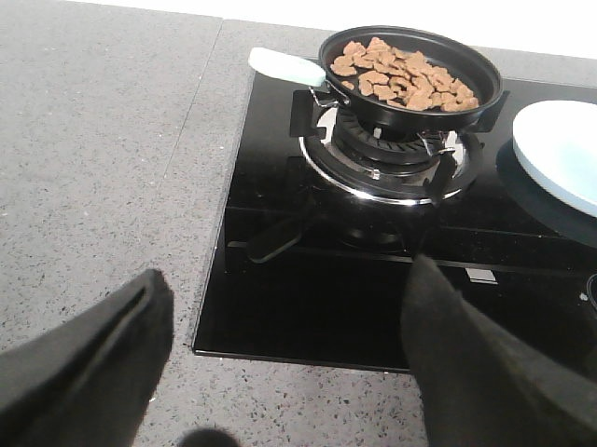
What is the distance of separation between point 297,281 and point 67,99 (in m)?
0.33

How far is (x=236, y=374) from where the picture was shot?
0.29 meters

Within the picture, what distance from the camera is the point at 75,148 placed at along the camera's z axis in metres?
0.43

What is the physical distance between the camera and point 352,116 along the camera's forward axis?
0.44 m

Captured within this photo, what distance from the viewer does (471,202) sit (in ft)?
1.39

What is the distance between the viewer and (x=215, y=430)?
26.6cm

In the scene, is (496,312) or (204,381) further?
(496,312)

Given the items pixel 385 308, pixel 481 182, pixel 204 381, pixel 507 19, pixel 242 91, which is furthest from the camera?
pixel 507 19

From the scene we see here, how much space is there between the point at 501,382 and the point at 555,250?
36.2 cm

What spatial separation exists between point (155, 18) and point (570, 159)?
0.55m

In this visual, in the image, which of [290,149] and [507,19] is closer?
[290,149]

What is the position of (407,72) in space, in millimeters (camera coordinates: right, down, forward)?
(102, -124, 435)

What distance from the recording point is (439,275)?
0.337 ft

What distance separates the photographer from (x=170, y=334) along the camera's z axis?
0.11m

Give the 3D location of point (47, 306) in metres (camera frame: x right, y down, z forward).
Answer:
(-0.171, 0.071, 0.313)

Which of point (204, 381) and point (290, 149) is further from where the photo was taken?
point (290, 149)

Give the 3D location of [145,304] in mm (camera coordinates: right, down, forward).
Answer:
(-32, 21, 94)

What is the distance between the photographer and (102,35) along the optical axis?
59.3cm

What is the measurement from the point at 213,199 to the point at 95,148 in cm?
13.1

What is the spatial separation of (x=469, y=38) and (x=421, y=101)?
35.1 cm

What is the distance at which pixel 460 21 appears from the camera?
662mm

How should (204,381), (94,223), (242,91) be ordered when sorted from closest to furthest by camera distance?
(204,381) → (94,223) → (242,91)

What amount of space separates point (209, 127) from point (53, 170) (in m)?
0.15
